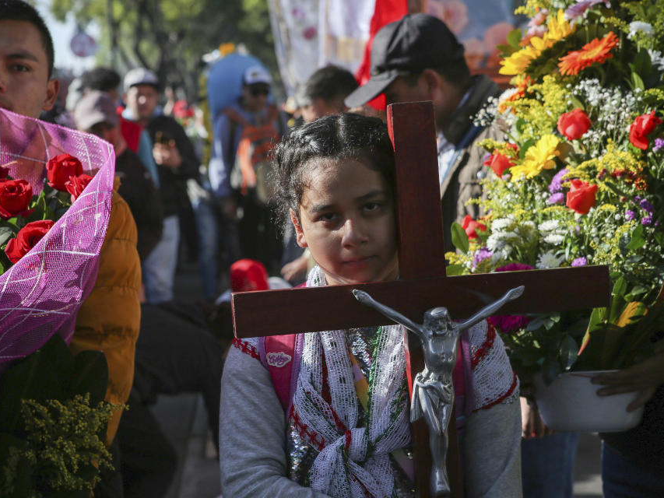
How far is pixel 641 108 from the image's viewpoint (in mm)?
2420

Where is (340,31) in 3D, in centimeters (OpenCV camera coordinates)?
(7, -183, 693)

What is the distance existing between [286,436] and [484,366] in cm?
46

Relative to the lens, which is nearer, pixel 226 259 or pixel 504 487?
pixel 504 487

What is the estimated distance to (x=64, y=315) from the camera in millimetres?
1801

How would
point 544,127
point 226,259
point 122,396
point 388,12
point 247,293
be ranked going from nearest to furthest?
point 247,293
point 122,396
point 544,127
point 388,12
point 226,259

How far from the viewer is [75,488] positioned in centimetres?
176

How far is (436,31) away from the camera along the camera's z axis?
3395 millimetres

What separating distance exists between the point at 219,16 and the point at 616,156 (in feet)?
142

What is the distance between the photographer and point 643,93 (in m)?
2.39

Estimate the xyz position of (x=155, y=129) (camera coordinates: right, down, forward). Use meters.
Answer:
(-1.73, -1.17, 8.09)

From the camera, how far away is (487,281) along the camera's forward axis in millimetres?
1716

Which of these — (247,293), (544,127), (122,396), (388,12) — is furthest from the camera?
(388,12)

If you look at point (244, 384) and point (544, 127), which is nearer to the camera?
point (244, 384)

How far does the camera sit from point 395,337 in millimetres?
1823

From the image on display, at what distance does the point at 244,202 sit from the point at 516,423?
6909mm

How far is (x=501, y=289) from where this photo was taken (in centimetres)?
172

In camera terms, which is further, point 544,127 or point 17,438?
point 544,127

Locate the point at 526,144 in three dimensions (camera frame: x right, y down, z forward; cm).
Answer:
(60, -32, 254)

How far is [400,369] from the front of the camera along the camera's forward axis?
1782 mm

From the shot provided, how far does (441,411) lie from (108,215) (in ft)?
2.81

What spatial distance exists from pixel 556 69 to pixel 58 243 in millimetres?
1661

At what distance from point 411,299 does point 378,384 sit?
0.22 meters
